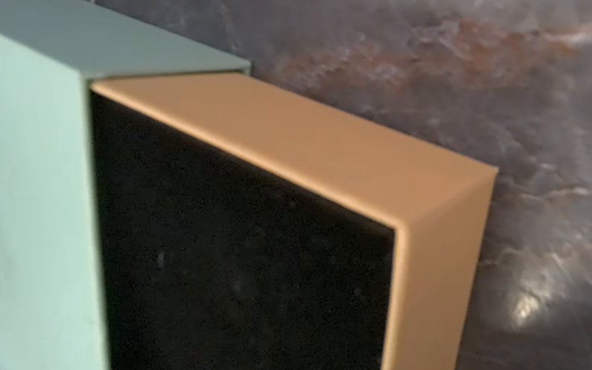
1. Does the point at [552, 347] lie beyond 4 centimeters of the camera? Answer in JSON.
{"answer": true}
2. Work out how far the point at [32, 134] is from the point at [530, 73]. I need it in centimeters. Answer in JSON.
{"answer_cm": 9.4}
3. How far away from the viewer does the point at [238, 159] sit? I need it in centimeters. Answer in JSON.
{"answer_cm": 8.3}
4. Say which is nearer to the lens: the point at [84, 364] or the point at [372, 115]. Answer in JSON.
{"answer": "point at [372, 115]"}
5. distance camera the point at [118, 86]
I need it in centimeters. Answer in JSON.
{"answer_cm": 9.9}
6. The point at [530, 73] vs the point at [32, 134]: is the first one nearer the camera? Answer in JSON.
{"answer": true}
